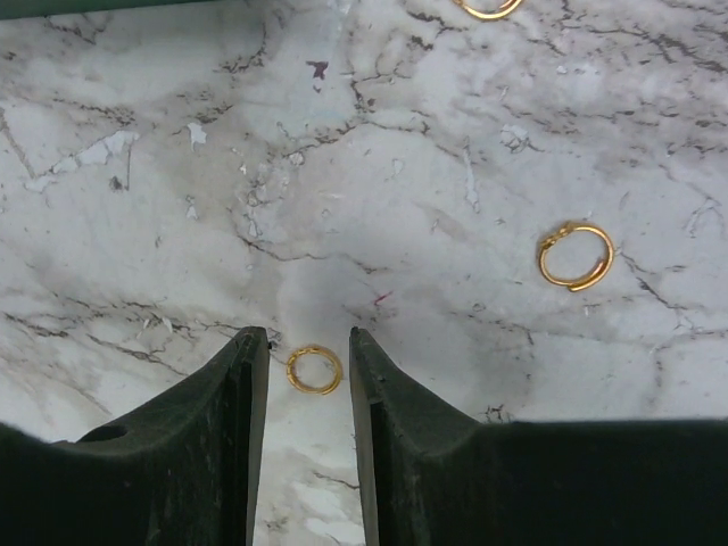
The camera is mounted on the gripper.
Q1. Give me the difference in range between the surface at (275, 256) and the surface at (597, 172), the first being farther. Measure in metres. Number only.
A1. 0.024

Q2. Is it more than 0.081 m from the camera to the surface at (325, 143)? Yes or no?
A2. yes

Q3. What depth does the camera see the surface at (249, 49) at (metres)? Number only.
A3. 0.151

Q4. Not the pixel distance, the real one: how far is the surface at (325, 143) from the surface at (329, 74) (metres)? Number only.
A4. 0.021

